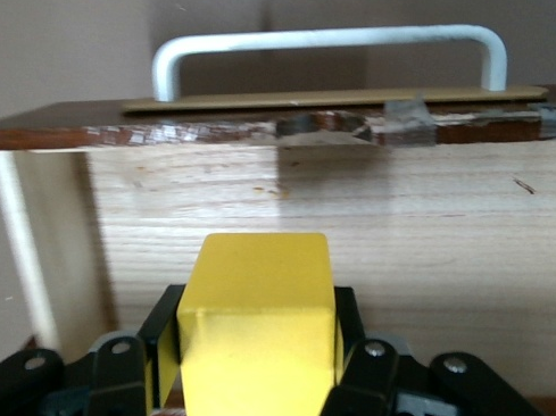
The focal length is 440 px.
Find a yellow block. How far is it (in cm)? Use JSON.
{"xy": [257, 318], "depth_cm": 13.0}
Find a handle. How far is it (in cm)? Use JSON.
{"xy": [168, 57], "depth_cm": 21.3}
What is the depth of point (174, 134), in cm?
18.9
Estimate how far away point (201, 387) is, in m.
0.14
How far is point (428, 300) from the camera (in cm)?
28.1
